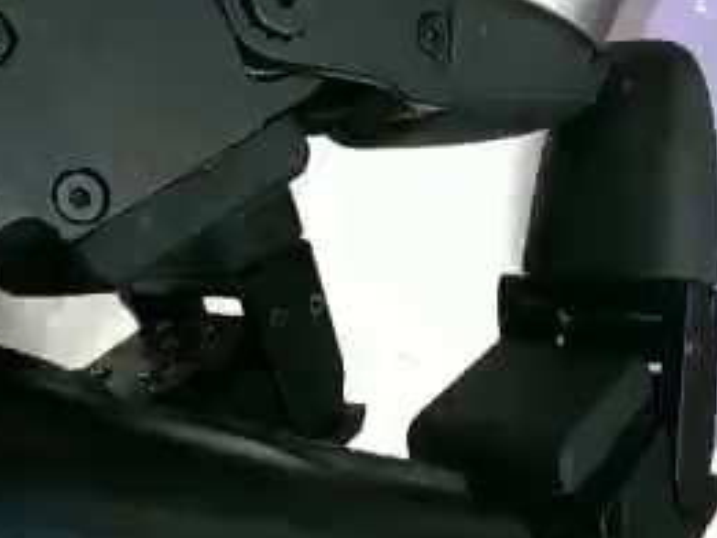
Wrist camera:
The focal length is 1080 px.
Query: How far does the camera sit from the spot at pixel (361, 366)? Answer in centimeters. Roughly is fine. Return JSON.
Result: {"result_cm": 26}
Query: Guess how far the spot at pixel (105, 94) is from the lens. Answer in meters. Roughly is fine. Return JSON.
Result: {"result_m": 0.08}
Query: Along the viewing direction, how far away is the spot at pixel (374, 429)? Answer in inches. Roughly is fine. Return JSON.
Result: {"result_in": 11}
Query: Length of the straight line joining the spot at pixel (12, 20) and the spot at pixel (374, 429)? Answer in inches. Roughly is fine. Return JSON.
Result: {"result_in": 8}
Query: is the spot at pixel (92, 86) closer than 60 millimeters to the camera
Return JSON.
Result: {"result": false}
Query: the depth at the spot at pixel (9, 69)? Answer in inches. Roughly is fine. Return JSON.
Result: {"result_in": 3}
